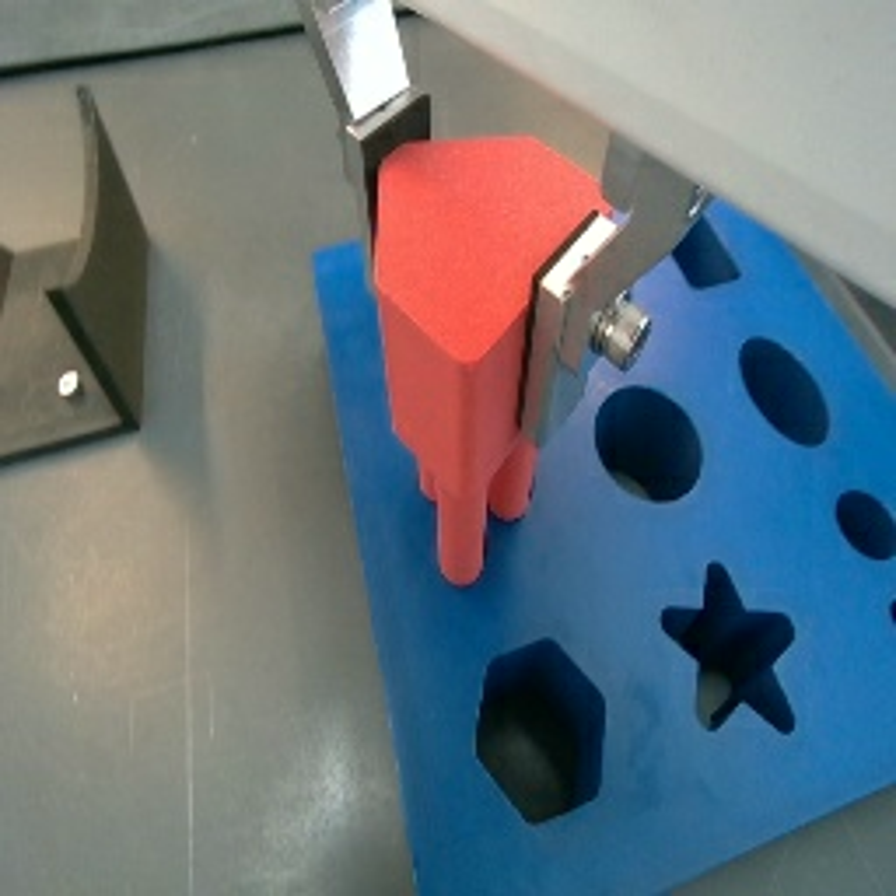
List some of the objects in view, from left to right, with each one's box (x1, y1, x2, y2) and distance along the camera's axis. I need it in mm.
1. black plastic bracket: [0, 88, 147, 466], 232 mm
2. blue shape sorter board: [315, 203, 896, 896], 221 mm

